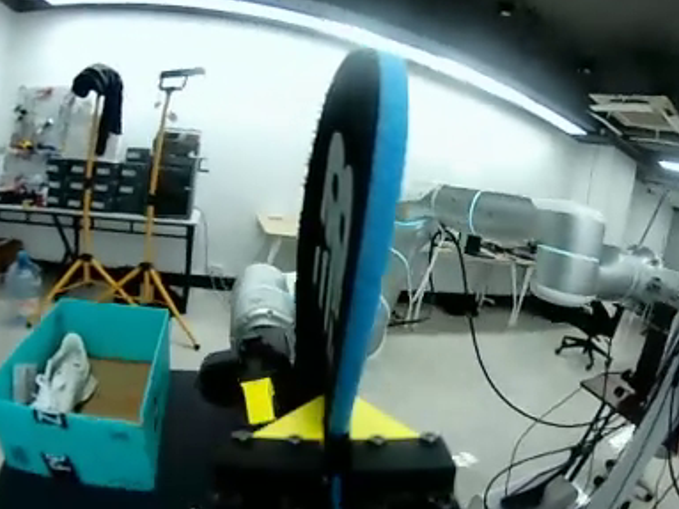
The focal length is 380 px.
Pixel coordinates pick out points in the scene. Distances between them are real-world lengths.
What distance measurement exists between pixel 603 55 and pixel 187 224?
16.543 ft

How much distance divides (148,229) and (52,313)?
1.91m

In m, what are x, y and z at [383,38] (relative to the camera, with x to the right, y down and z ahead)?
(0.390, -1.877, 2.839)

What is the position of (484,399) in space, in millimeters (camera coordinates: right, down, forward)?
(1036, 1021, 2364)

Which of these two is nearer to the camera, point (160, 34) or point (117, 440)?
point (117, 440)

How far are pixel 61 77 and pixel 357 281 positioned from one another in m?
4.04

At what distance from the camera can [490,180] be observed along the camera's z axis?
4.17m

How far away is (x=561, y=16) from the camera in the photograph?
2950 millimetres

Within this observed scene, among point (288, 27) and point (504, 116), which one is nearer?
point (288, 27)

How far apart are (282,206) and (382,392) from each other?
1.93m

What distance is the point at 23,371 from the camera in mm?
483

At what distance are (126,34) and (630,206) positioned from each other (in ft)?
24.02

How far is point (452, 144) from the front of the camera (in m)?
3.91

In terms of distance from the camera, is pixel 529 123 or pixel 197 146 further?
pixel 529 123

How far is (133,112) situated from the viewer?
2825mm

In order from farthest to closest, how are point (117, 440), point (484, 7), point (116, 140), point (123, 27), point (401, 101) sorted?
point (484, 7) > point (123, 27) > point (116, 140) > point (117, 440) > point (401, 101)

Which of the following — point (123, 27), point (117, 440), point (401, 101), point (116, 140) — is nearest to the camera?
point (401, 101)

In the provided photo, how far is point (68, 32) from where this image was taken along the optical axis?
8.073 feet

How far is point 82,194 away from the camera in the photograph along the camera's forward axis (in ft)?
8.12

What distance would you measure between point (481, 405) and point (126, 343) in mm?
2277

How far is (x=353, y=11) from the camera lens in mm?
2915

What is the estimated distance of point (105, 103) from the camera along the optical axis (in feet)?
7.07

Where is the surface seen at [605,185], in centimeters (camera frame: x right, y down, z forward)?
(402.7, -108.1, 454.8)
